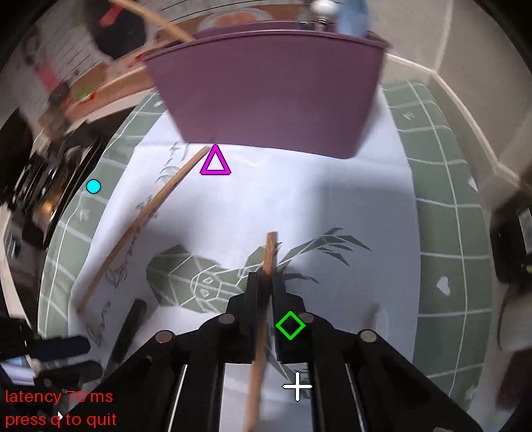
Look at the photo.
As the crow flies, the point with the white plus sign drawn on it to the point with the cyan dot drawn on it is 27.3 centimetres.
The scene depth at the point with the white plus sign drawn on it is 9.4 centimetres.
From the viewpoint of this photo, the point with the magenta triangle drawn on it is 17.6 centimetres away.
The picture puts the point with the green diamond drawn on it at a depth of 7.7 centimetres.
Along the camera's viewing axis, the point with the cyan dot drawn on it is 17.3 centimetres out.
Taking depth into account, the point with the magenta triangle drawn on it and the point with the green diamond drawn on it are 15.4 centimetres apart.
